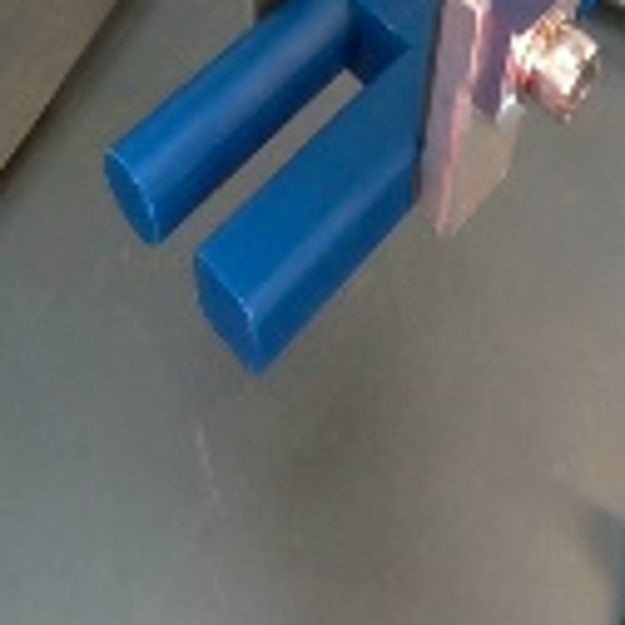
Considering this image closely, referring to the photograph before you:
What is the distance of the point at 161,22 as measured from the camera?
0.276 m

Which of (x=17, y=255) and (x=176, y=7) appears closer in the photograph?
(x=17, y=255)

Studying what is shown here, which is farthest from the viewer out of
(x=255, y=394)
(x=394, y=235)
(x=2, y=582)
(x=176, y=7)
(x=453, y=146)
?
(x=176, y=7)

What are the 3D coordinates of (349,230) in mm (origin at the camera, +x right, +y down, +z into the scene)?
(7, -11, 137)

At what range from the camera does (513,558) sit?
21.0 centimetres

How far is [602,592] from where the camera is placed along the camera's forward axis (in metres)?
0.208

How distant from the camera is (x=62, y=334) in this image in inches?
9.04

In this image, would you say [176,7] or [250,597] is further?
[176,7]

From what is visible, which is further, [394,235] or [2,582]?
[394,235]

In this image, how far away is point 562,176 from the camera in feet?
0.847

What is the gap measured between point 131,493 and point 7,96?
0.338ft

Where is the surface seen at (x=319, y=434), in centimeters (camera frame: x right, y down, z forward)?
(0.2, 2.5, 22.1)

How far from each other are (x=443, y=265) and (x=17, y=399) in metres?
0.130

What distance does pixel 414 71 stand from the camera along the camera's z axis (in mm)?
149

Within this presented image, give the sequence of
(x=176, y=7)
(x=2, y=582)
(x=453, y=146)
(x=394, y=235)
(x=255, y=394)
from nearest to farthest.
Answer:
(x=453, y=146) < (x=2, y=582) < (x=255, y=394) < (x=394, y=235) < (x=176, y=7)

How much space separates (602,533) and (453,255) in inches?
2.94

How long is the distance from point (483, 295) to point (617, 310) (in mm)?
42

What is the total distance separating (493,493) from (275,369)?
0.067 meters

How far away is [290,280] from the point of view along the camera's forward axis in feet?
0.428

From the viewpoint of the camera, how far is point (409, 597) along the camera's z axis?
206 mm

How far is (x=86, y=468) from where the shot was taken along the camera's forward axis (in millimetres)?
215

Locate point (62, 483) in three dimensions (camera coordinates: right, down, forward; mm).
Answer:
(-68, 35, 213)

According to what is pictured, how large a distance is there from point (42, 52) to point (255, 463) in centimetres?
12.3
